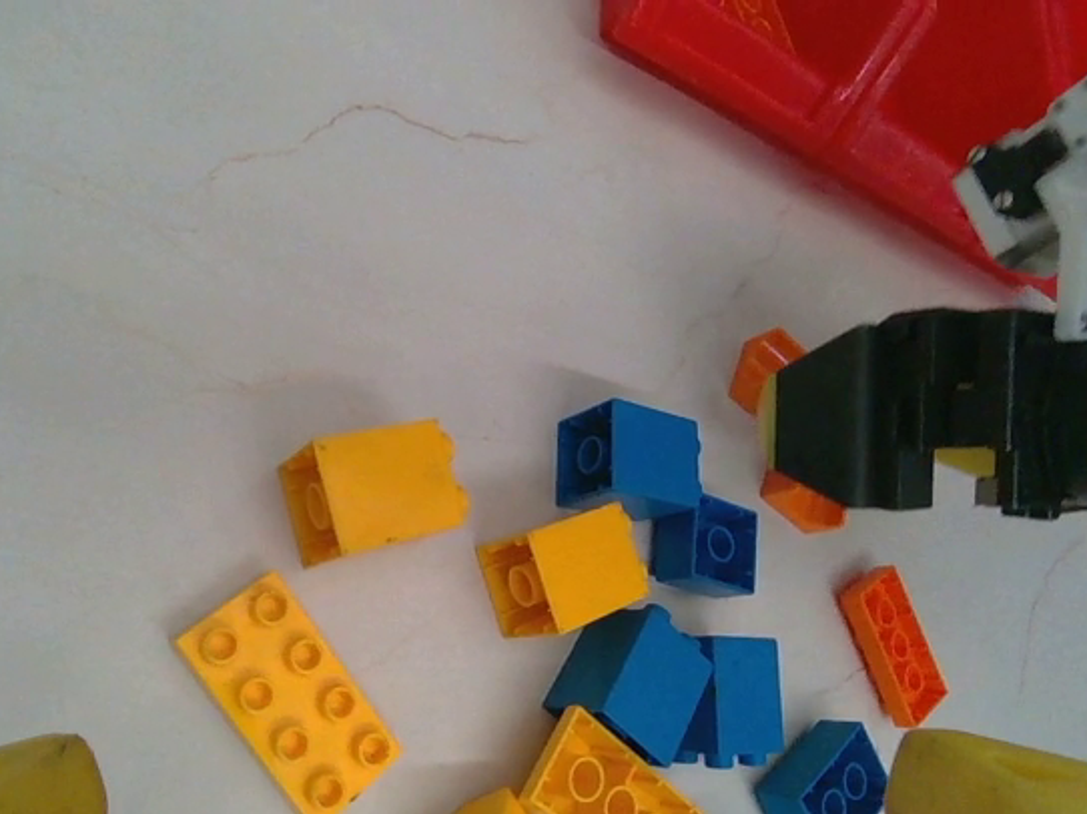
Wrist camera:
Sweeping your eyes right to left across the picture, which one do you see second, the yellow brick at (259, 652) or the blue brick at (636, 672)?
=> The yellow brick.
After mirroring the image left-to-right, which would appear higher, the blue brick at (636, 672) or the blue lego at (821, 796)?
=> The blue brick.
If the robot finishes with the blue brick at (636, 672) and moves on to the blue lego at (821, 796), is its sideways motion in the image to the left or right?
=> Right.
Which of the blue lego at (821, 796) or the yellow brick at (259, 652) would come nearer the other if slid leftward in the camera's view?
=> The blue lego.
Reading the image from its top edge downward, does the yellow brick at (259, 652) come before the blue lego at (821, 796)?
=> Yes.
